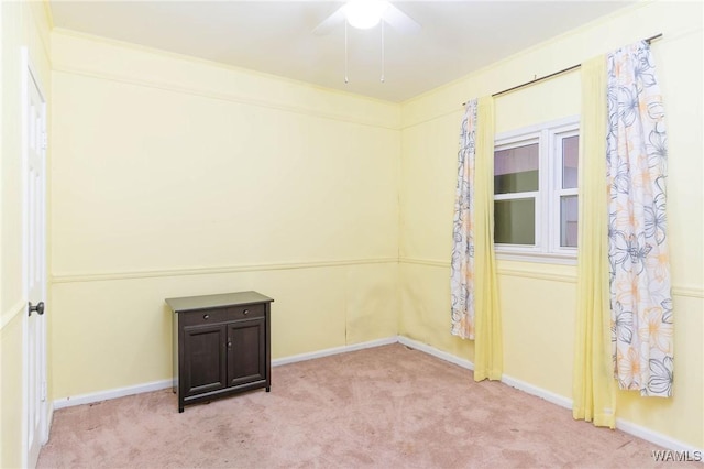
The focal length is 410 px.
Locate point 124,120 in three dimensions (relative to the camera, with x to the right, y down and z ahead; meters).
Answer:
(-1.70, -0.85, 3.08)

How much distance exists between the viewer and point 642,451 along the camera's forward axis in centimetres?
235

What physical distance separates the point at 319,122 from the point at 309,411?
2.56 m

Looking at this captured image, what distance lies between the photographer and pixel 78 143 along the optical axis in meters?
2.93

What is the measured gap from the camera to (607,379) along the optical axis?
8.48 feet

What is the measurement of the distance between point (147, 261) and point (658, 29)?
3.73 meters

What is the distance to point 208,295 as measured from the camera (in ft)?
10.9

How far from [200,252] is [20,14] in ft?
6.37

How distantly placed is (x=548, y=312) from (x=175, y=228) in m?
2.92

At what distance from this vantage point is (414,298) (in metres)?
4.32

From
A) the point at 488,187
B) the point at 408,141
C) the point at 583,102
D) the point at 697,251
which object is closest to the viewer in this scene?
the point at 697,251

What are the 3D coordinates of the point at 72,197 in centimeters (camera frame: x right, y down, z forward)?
(-197, -26, 290)

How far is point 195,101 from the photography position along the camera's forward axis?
11.0 ft

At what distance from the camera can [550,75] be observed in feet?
9.80

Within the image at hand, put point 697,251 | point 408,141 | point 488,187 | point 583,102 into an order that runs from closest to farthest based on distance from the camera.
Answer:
point 697,251 → point 583,102 → point 488,187 → point 408,141

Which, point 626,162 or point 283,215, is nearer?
point 626,162

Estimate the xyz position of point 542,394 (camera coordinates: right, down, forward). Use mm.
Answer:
(1412, 1184, 3049)

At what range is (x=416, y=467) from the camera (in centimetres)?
220

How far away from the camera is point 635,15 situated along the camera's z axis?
2523mm

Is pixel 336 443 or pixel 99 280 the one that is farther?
pixel 99 280

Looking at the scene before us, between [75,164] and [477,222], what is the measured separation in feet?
10.0

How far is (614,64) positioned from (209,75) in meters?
2.94

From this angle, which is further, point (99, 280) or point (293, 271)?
point (293, 271)
